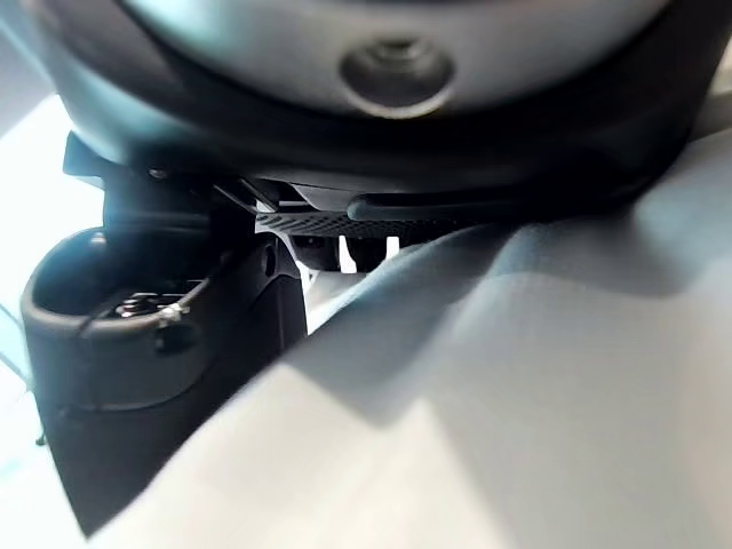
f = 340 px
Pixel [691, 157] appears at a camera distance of 6.3 centimetres.
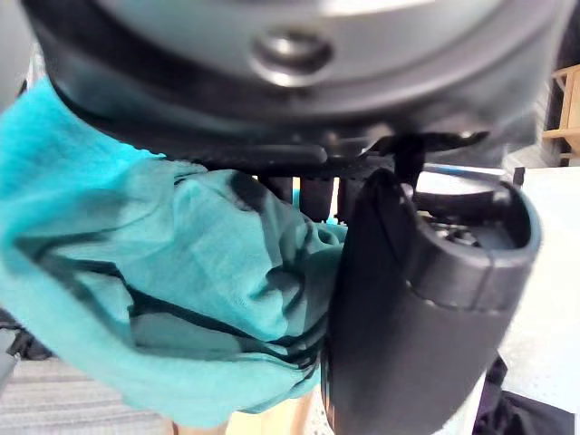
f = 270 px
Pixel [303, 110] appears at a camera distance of 4.9 centimetres.
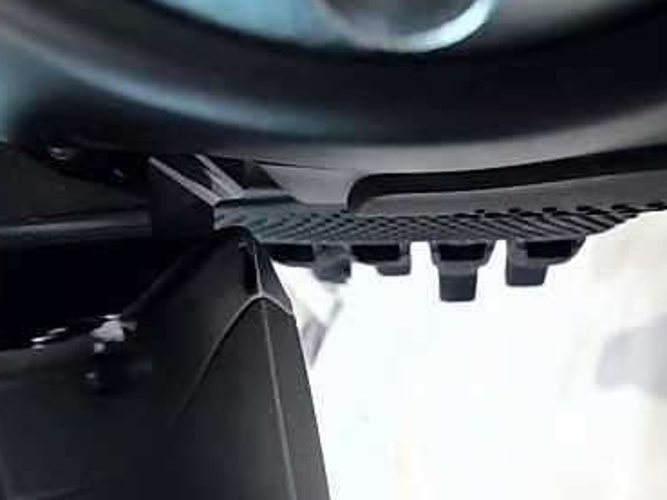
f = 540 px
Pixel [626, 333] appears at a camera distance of 23.5 centimetres.
